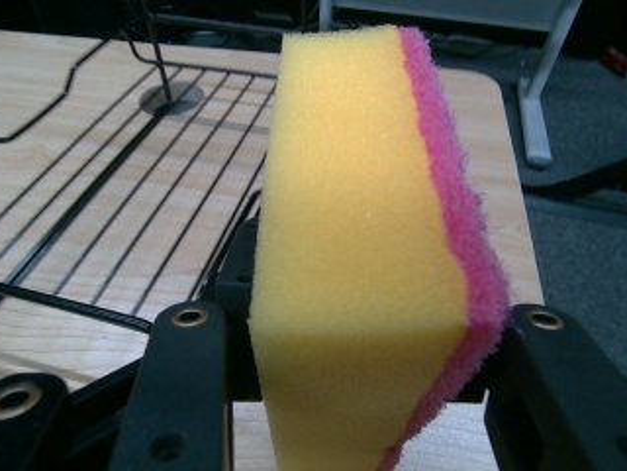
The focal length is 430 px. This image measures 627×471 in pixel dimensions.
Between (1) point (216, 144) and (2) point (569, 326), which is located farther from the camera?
(1) point (216, 144)

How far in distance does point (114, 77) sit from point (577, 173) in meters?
1.315

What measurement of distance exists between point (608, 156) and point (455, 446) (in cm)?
148.1

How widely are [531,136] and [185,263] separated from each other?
1362 millimetres

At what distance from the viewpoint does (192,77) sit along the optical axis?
343 millimetres

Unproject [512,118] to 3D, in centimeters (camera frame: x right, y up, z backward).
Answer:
(67.0, 39.3, -144.1)

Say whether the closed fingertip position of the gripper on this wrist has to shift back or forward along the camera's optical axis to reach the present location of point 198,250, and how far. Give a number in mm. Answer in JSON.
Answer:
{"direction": "forward", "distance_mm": 113}

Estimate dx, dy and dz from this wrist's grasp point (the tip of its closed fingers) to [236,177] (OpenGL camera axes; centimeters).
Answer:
(-5.5, 4.5, -15.3)

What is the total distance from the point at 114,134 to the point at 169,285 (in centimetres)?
14.3

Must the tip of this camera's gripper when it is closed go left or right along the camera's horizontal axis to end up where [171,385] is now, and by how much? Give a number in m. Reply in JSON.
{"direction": "left", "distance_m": 0.026}

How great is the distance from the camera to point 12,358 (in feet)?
0.604

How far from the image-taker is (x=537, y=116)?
1389mm

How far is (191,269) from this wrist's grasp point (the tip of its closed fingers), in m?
0.126

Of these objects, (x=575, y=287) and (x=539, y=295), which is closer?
(x=539, y=295)

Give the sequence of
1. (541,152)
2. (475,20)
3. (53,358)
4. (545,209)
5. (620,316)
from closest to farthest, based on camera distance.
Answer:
(53,358) < (620,316) < (545,209) < (541,152) < (475,20)

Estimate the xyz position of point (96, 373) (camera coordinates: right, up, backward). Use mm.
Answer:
(-93, -59, -180)

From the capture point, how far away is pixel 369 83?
66mm

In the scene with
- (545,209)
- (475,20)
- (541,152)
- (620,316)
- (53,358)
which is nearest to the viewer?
(53,358)

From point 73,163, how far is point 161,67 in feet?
0.293

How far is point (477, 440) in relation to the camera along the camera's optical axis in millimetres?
164

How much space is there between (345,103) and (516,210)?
8.51 inches

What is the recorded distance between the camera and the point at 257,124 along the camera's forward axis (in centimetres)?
30.3

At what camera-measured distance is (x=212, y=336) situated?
0.230 ft

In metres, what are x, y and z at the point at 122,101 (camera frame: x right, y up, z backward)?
(-0.147, 0.104, -0.324)

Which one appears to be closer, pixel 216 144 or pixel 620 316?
pixel 216 144

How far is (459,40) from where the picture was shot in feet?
5.887

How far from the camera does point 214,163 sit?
27.4 cm
